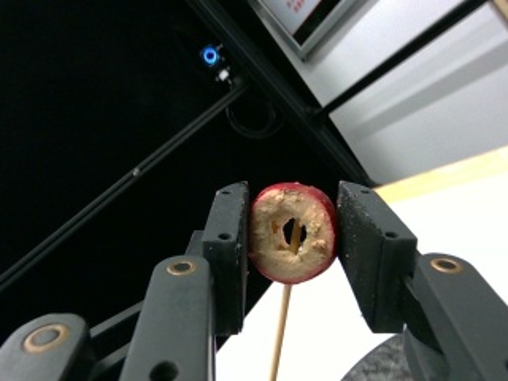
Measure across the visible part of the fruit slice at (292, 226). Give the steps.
Actual size ≈ 2.6 cm
Opposite edges: (292, 183), (292, 283)
Size in the image = 283 - 183 = 100 px
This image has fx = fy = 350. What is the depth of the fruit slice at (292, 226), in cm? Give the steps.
Distance from the camera = focal length × actual size / size in the image = 350 × 2.6 / 100 = 9.1 cm
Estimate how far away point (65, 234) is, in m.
1.171
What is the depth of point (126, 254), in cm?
128.1
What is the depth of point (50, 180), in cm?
121.3
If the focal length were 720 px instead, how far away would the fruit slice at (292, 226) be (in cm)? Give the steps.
Distance from the camera = focal length × actual size / size in the image = 720 × 2.6 / 100 = 18.7 cm
